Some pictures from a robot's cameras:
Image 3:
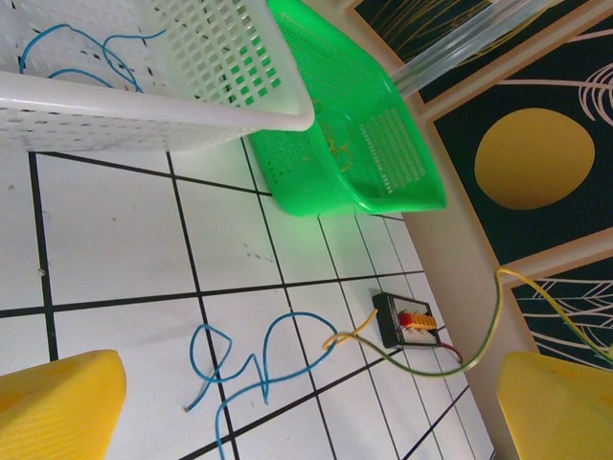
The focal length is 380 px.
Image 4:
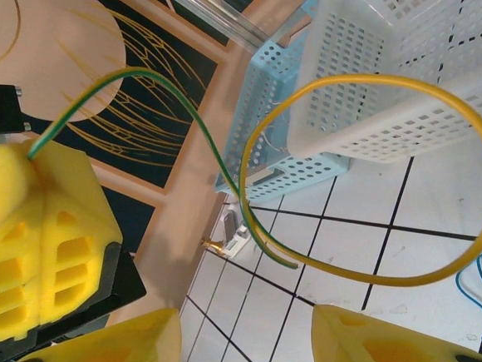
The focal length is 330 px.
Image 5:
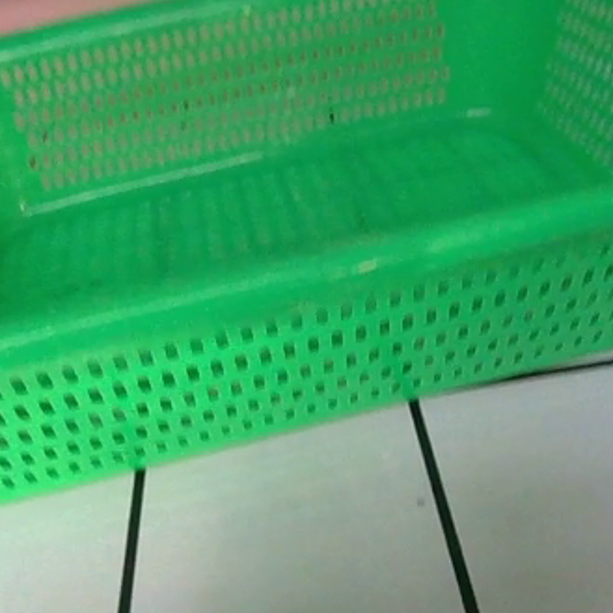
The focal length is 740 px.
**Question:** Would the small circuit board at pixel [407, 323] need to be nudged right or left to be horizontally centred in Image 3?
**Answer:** left

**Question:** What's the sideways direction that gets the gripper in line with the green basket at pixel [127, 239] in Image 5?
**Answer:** left

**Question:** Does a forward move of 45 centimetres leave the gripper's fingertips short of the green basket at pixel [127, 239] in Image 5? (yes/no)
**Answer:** no

